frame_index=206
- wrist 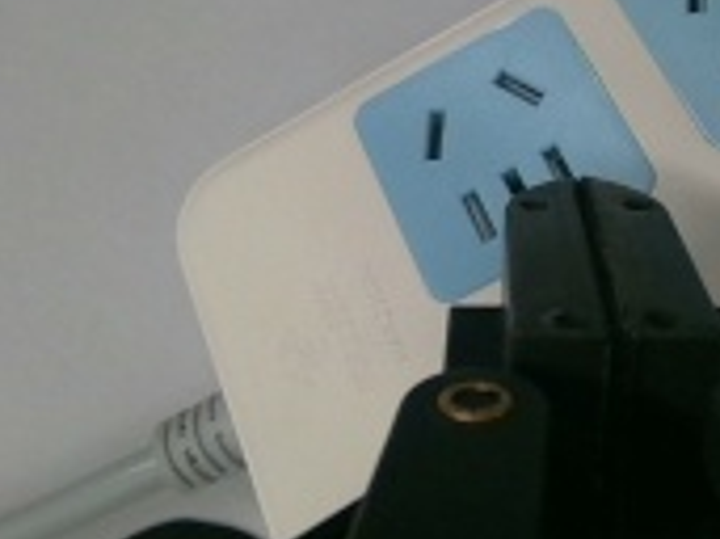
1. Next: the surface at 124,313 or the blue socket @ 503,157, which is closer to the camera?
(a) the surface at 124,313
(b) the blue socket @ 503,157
(b)
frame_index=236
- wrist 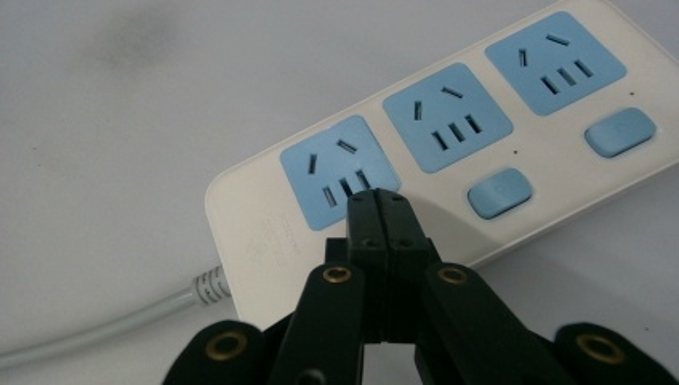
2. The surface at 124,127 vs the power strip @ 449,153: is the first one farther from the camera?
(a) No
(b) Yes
(b)
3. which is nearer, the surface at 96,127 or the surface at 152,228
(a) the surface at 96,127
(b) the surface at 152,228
(b)
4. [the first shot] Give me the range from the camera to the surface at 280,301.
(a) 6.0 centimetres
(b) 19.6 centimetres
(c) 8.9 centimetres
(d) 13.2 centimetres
(d)
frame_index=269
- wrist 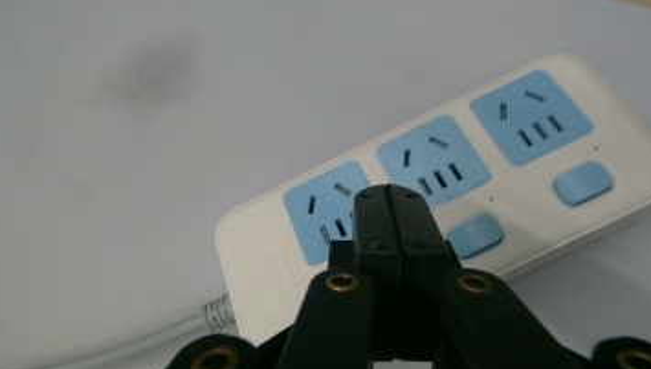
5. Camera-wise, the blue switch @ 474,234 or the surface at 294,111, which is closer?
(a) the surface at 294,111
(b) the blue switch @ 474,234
(b)
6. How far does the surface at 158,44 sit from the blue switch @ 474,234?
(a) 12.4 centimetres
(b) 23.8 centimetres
(b)
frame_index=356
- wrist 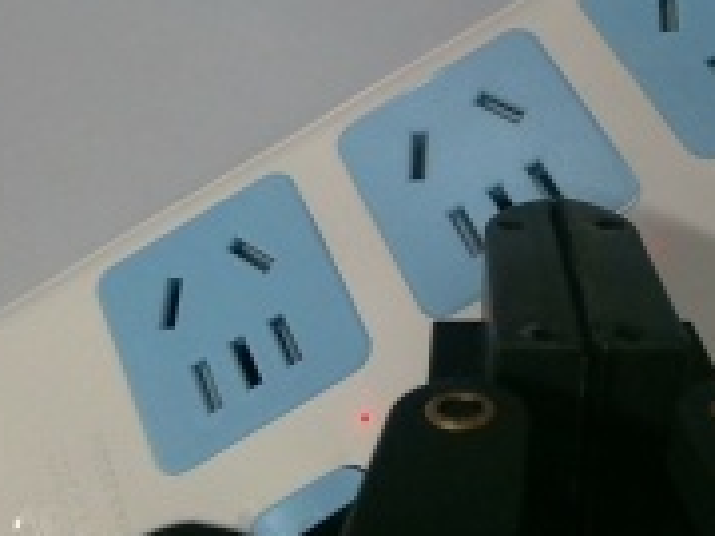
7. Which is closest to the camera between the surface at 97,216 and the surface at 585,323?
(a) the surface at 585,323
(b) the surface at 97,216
(a)
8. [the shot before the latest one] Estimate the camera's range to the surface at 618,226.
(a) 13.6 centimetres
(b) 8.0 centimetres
(a)
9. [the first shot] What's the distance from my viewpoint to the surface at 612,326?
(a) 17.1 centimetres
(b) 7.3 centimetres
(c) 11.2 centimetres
(b)
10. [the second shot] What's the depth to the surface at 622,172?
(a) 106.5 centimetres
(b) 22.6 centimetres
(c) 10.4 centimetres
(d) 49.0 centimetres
(c)
